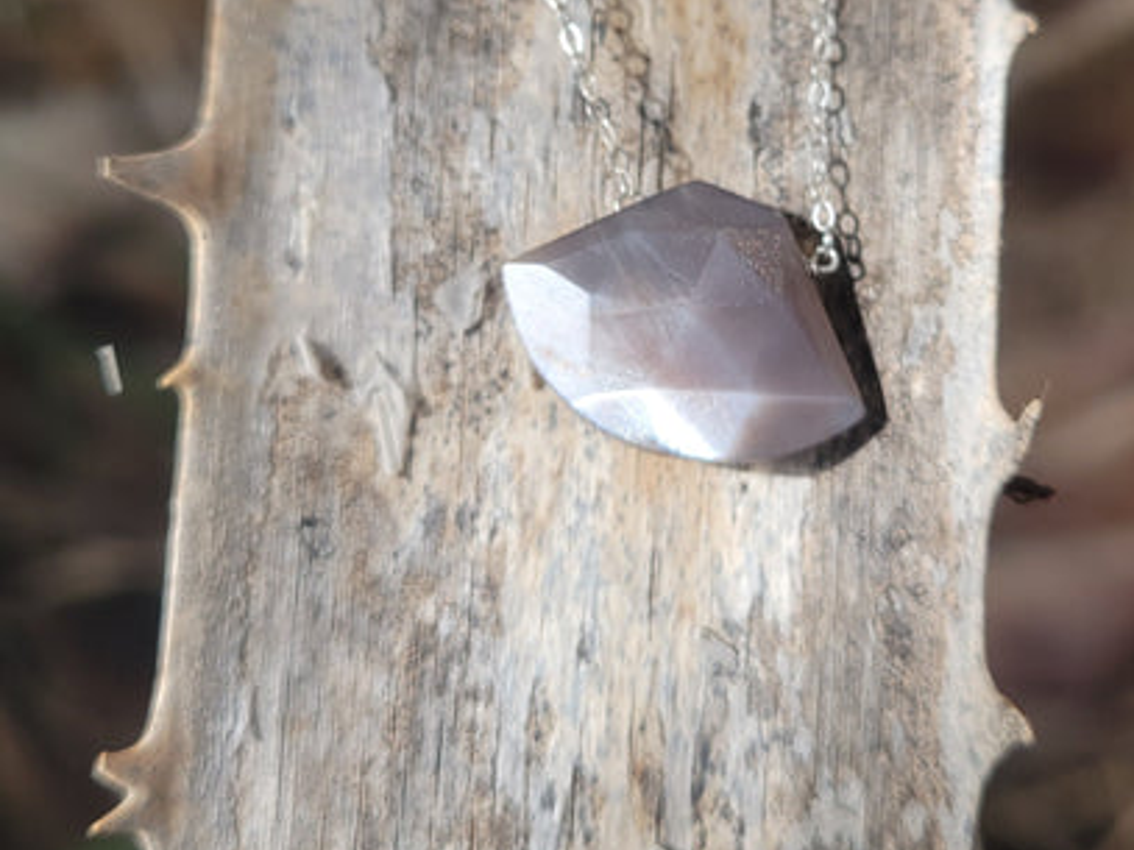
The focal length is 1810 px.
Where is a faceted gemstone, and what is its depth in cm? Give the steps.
Location: (686, 330)
Opposite edges: (511, 263), (862, 402)
Size in pixels = √((862 − 511)² + (402 − 263)²) = 378 px
Actual size ≈ 2.1 cm
Distance from the camera = focal length × actual size ÷ size in pixels = 1810 × 2.1 ÷ 378 = 10.1 cm
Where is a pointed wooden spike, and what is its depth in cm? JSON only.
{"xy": [157, 174], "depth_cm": 10.0}
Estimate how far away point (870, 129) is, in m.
0.103
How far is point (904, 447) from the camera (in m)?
0.099
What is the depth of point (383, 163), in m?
0.104
